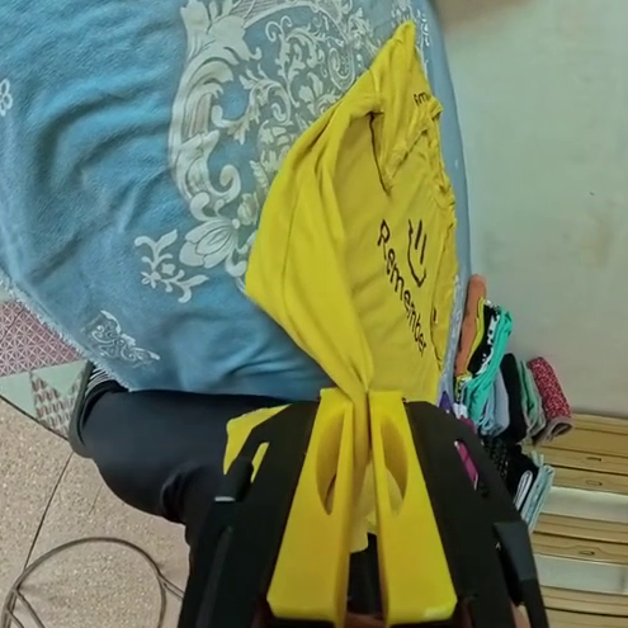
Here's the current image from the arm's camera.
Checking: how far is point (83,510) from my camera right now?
23.9 inches
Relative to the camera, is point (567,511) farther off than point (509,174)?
yes
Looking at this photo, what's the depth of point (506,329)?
44.0 inches
